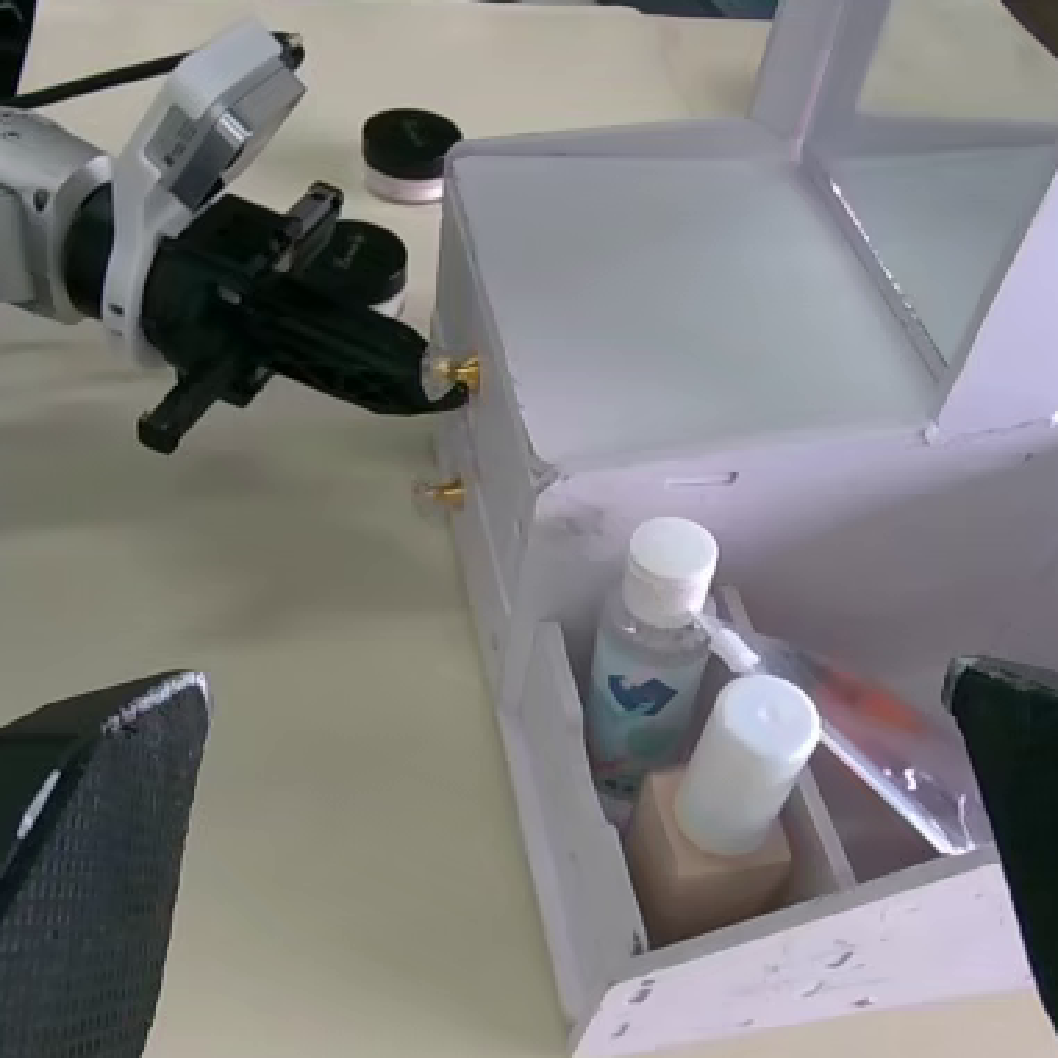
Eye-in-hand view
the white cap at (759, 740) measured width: 23 millimeters.
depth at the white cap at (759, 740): 241 millimeters.
